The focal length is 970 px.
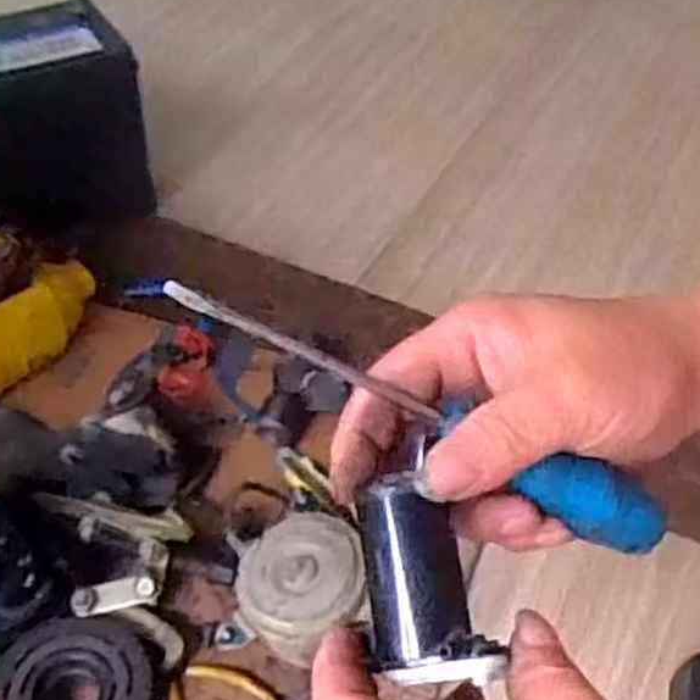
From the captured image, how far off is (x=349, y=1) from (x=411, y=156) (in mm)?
407

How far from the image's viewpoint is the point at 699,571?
81.0cm

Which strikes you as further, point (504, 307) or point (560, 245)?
point (560, 245)

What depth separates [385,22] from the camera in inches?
58.78

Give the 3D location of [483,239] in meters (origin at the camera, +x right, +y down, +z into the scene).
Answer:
(0.155, -0.127, 1.132)

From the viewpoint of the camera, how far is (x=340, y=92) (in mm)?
1342

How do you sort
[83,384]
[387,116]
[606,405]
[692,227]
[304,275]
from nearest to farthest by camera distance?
[606,405] → [83,384] → [304,275] → [692,227] → [387,116]

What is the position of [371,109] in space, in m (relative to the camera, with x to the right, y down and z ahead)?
(0.029, -0.319, 1.315)

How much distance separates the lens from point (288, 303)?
1.037 metres

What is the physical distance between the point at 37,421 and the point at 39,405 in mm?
19

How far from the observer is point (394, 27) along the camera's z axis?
1.483 metres

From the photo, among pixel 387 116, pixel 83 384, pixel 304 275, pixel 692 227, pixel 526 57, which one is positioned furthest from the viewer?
pixel 526 57

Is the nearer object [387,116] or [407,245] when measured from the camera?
[407,245]

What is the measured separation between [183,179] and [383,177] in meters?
0.244

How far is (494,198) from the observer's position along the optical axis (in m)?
1.190

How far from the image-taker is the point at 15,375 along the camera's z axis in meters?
0.885

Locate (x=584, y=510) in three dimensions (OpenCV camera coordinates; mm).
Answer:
(83, 57, 340)

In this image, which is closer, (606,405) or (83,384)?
(606,405)

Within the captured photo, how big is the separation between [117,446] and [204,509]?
3.41 inches

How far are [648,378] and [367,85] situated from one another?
3.684 feet

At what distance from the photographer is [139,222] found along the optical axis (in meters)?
1.058

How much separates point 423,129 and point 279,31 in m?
0.293

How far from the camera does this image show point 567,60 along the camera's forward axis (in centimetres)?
146.5
